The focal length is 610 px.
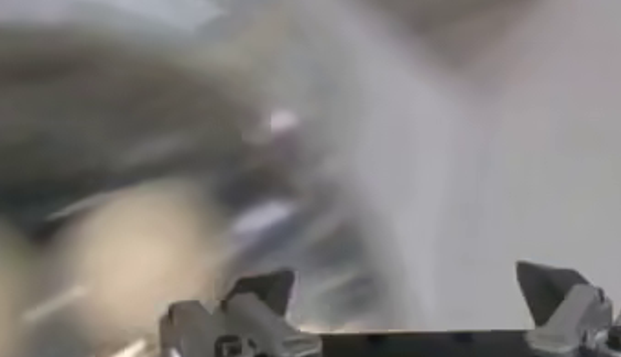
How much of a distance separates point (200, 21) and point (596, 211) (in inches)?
16.73

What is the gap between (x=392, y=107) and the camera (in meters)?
0.74

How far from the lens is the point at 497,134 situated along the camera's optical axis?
73.6 cm

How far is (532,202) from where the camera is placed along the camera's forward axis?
0.61 metres

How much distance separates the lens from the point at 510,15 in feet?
2.62

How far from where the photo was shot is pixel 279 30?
67.4cm

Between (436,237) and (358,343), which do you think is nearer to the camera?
(358,343)

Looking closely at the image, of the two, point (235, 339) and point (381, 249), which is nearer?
point (235, 339)

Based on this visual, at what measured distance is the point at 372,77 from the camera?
2.409ft

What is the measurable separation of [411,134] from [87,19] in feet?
1.24

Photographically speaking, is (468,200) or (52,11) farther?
(468,200)

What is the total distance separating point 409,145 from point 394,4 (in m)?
0.21

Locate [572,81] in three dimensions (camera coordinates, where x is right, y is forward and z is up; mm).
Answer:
(287, 626, 106)

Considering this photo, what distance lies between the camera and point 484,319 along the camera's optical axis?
599 mm

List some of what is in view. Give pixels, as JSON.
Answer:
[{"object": "steamer", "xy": [22, 224]}]

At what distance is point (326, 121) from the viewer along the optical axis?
0.66 m

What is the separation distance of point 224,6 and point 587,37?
0.40m

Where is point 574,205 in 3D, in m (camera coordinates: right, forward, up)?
(0.251, 0.549, -0.027)
